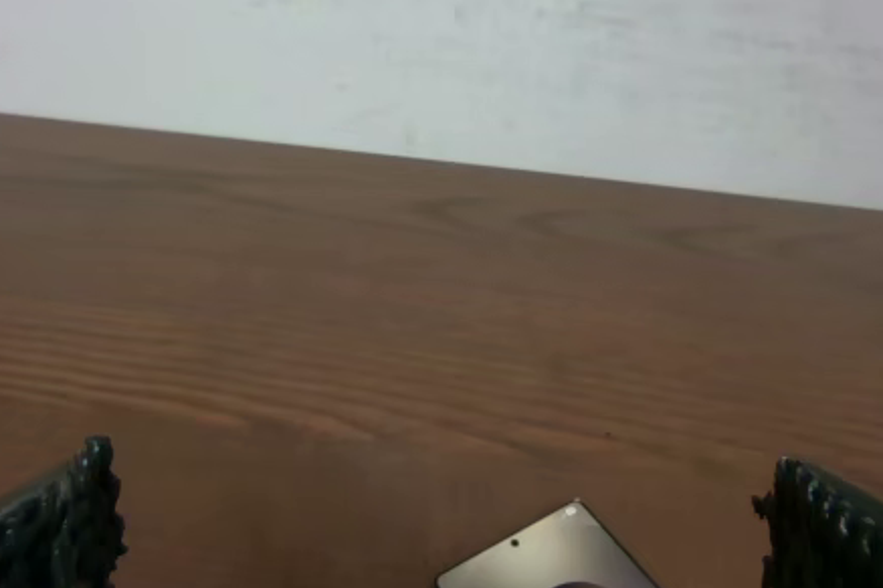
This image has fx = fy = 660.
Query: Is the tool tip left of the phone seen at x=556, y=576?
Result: Yes.
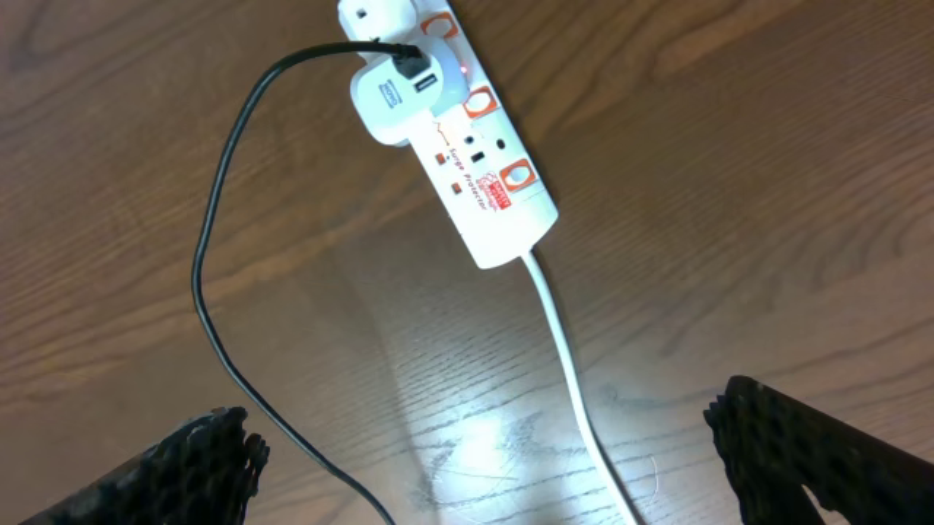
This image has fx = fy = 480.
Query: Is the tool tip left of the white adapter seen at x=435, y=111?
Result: No.
